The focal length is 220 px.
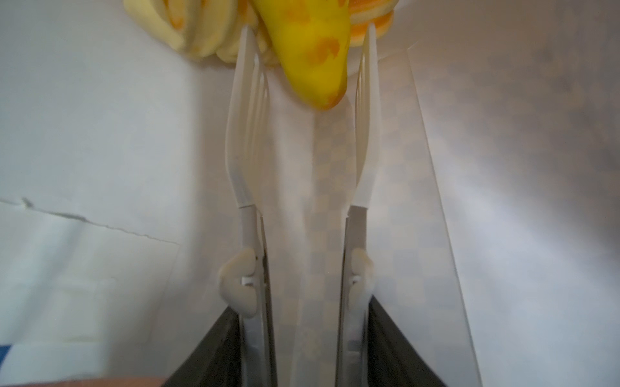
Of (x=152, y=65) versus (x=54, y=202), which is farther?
(x=152, y=65)

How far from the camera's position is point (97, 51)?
0.290ft

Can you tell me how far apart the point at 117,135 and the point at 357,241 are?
0.354ft

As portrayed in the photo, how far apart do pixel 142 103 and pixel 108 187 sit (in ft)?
0.13

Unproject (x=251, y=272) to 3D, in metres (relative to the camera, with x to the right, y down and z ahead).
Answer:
(-0.019, 0.029, 0.077)

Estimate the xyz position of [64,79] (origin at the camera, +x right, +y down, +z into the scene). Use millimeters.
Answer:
(-91, -38, 82)

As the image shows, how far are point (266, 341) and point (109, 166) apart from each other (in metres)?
0.09

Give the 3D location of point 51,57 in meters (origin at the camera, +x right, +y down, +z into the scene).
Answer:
(-0.093, -0.044, 0.079)

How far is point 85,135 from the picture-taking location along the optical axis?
0.08m

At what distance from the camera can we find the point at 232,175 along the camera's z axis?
87 millimetres

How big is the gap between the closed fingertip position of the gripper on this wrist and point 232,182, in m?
0.06

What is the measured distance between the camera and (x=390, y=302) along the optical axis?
13.6 centimetres

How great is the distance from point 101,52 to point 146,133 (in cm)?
3.3

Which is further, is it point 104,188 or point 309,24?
point 309,24

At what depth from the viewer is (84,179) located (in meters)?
0.08

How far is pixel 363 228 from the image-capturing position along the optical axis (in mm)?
85

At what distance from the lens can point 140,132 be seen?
0.327 feet

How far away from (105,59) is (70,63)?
11mm

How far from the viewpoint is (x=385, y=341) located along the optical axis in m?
0.07

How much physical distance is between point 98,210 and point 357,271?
0.10 meters

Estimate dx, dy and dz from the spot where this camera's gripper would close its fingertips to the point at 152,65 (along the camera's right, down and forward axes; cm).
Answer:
(-7.2, -10.4, 1.0)

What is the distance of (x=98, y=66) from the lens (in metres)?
0.09

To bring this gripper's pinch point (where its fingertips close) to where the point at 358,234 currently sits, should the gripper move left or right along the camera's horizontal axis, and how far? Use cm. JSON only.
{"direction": "right", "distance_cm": 2.2}
